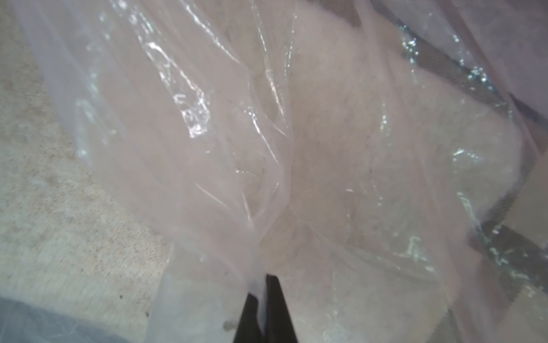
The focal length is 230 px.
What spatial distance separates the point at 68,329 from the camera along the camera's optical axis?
22.8 centimetres

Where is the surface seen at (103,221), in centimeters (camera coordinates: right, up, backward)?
(-16.9, -4.6, -22.0)

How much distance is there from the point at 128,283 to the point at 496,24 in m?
0.418

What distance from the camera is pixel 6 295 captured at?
22.5 centimetres

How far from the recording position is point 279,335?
0.068 metres

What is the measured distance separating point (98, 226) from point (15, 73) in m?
0.159

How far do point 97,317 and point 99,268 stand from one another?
4.6cm

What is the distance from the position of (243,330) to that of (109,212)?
21.5 cm

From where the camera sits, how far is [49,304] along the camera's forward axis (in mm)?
226

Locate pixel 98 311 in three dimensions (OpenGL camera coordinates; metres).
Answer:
(-0.177, -0.131, -0.228)

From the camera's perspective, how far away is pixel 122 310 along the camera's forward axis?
22.8cm

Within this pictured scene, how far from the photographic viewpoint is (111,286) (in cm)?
22.6

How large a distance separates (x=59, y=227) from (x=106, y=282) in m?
0.070

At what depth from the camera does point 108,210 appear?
0.219m

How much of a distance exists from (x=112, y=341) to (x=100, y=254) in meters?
0.084

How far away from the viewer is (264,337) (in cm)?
7.3

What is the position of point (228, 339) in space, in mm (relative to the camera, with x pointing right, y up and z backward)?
(-45, -152, -229)

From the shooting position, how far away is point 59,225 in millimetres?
220
